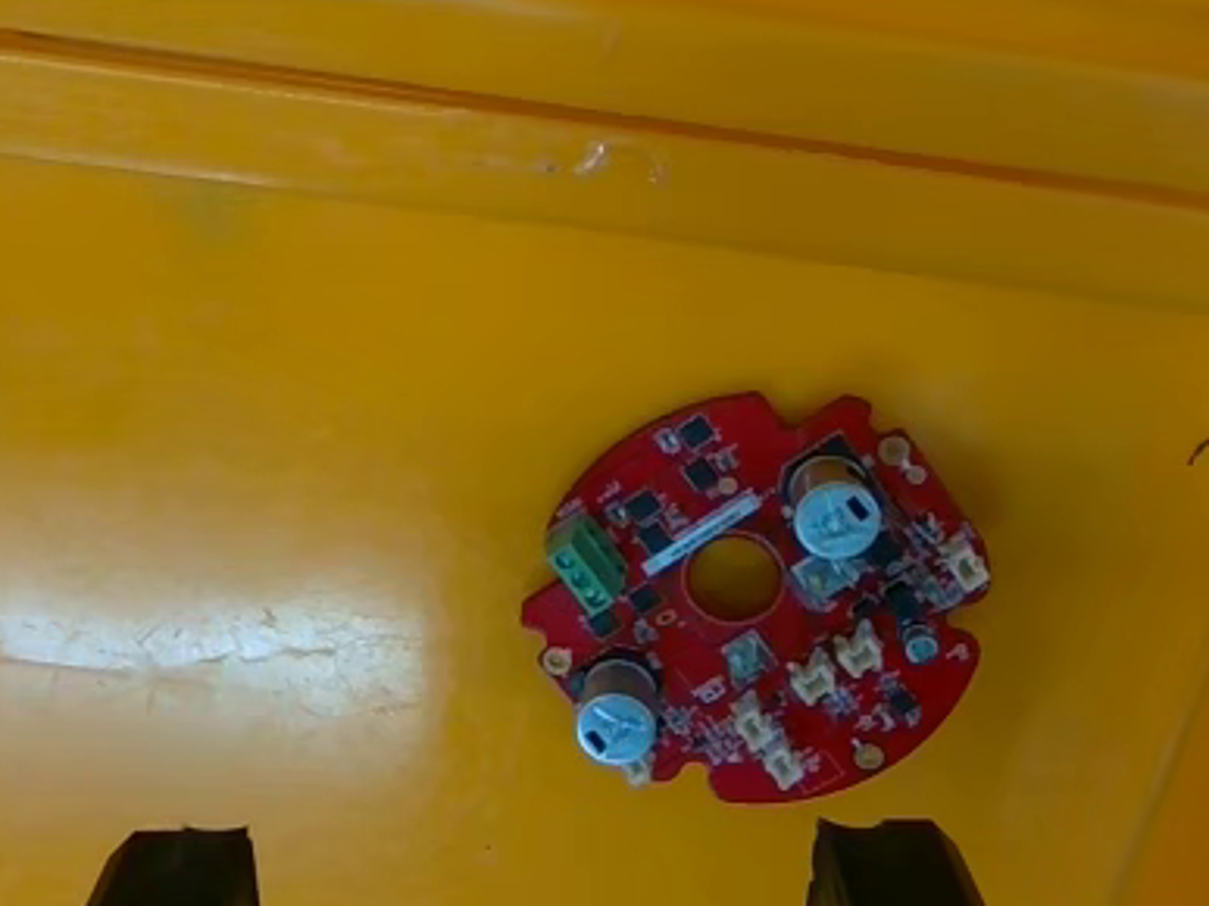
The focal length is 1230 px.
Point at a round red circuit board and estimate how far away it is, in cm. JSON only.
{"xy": [829, 673], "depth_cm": 25.3}
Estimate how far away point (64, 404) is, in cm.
25.2
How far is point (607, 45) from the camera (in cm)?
16.1
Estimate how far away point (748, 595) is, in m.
0.259
